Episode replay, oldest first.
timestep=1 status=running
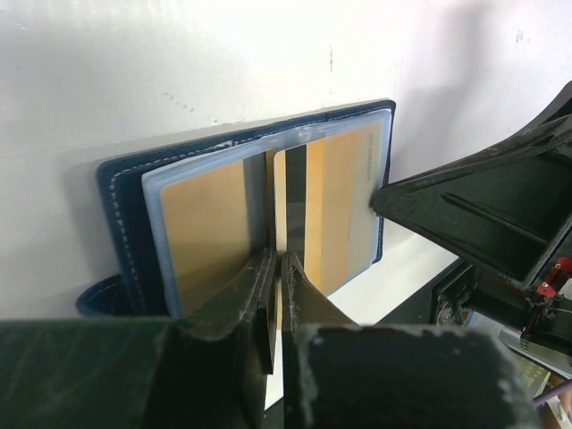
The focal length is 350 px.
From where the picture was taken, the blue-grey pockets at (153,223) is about 11.3 centimetres away.
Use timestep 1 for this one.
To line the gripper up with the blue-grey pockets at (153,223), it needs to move 3.8 centimetres left.
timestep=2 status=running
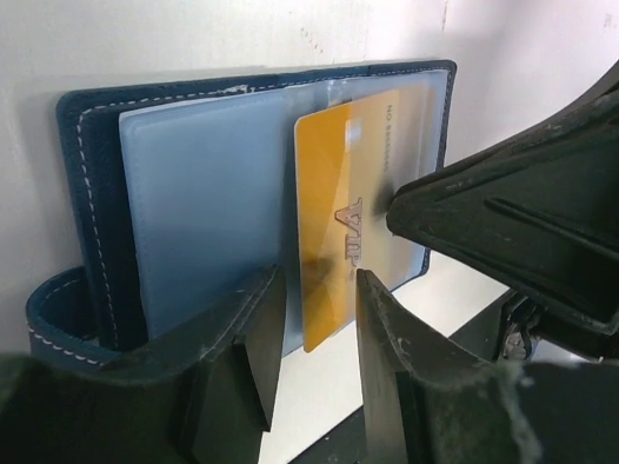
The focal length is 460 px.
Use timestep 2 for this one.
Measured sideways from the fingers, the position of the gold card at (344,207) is 0.9 centimetres right.
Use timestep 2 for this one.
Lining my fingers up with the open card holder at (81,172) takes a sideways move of 4.8 centimetres left.
